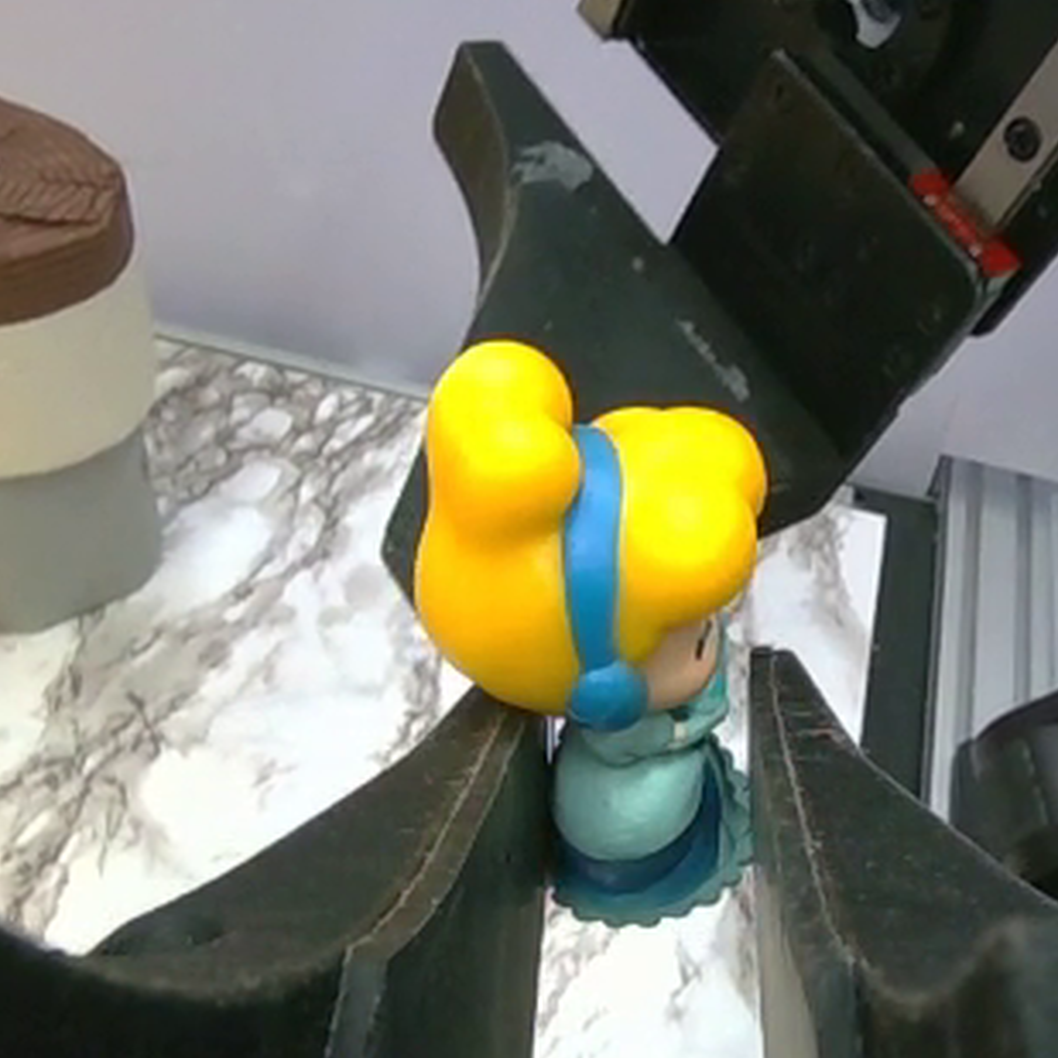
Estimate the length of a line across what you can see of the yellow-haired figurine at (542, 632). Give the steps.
True span: about 2.6 cm
Edges: (427, 628), (718, 639)
Apparent span = sqrt((718 - 427)^2 + (639 - 628)^2) = 291 px
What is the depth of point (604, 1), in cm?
22.7
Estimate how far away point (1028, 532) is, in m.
0.762
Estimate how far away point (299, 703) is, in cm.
61.0
